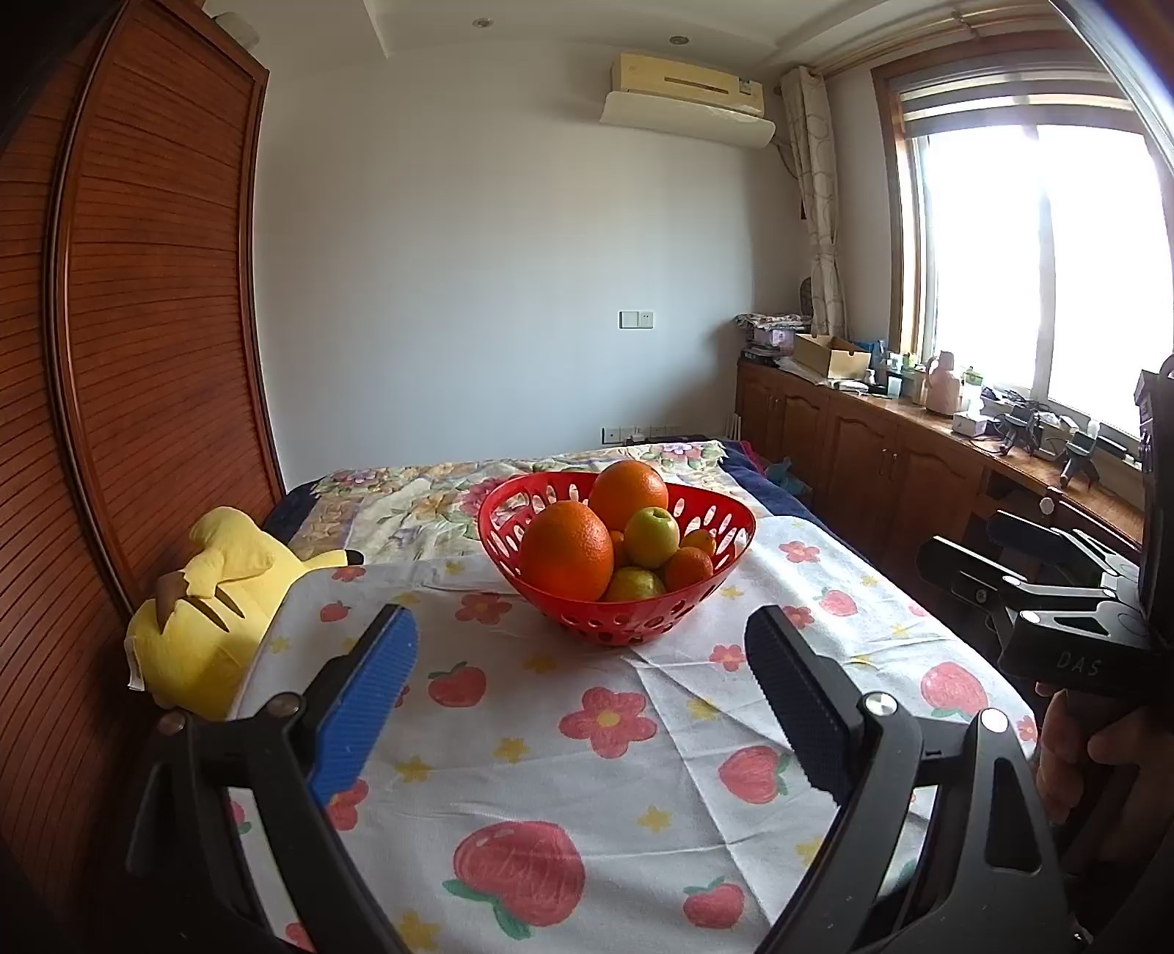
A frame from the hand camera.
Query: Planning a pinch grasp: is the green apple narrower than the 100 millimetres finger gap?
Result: yes
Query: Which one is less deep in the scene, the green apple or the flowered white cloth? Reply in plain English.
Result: Weighing the green apple against the flowered white cloth for camera distance, the nearer is the flowered white cloth.
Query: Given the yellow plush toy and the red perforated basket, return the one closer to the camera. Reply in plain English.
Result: Of the two, the yellow plush toy and the red perforated basket, the one nearest the camera is the red perforated basket.
